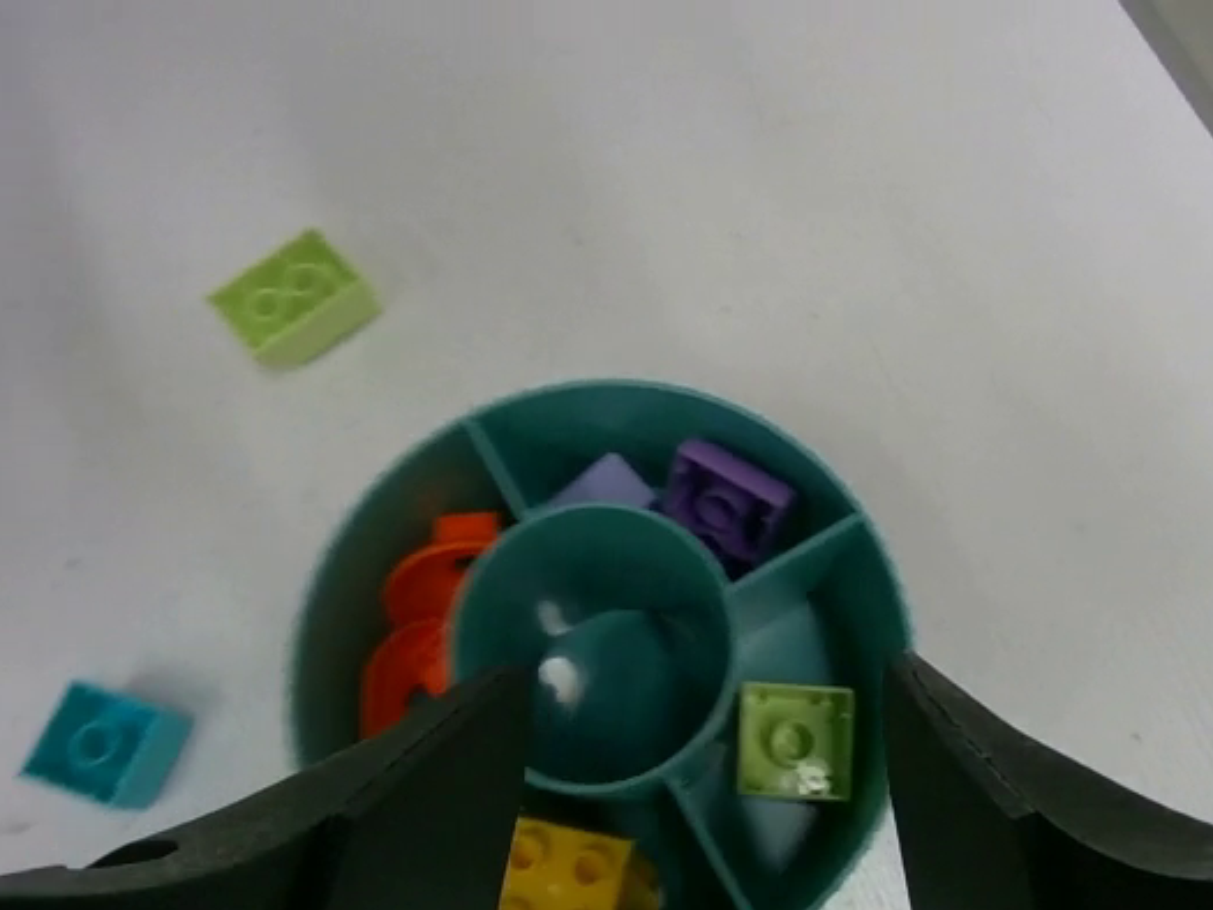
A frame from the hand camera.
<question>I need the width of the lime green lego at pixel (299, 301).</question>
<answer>The width across the lime green lego at pixel (299, 301) works out to 4.7 centimeters.</answer>
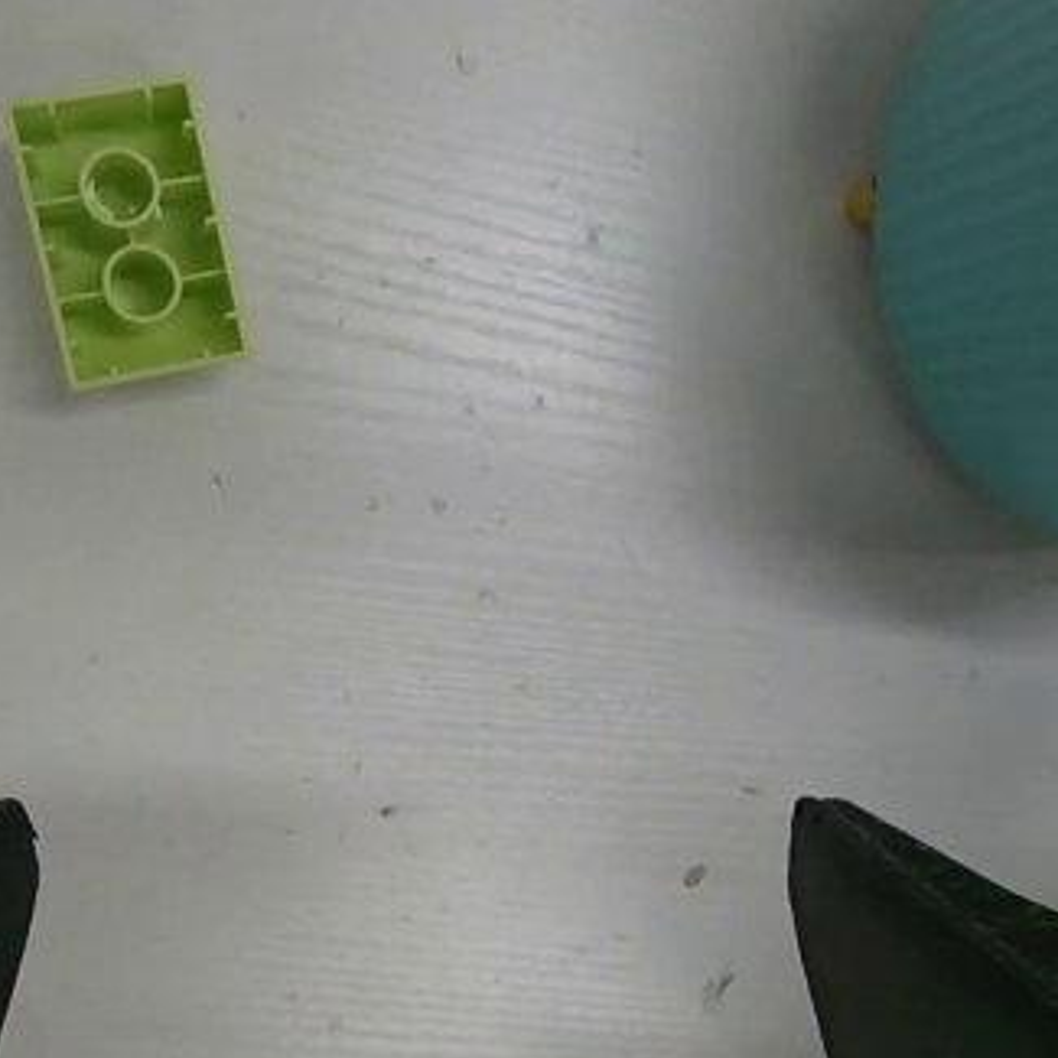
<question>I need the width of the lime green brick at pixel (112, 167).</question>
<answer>The width across the lime green brick at pixel (112, 167) works out to 3.0 centimeters.</answer>
